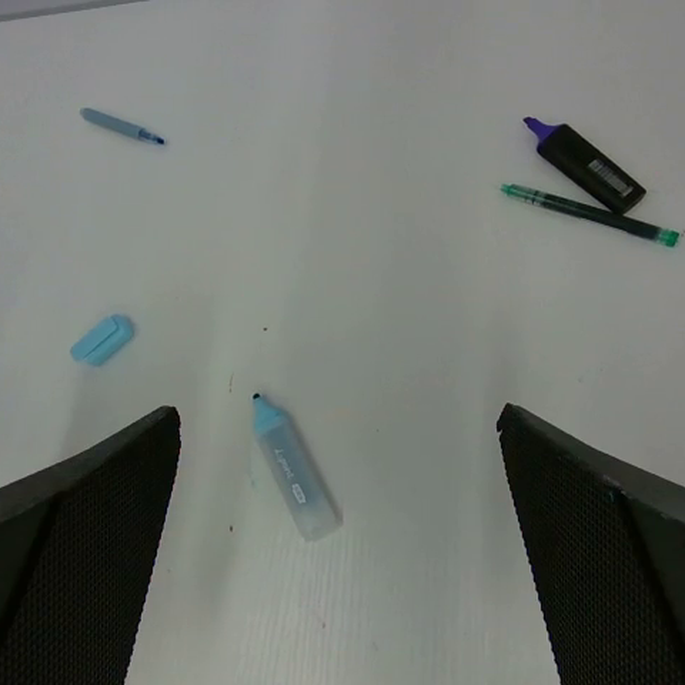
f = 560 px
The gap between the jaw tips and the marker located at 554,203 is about 287 mm.
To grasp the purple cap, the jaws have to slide right.
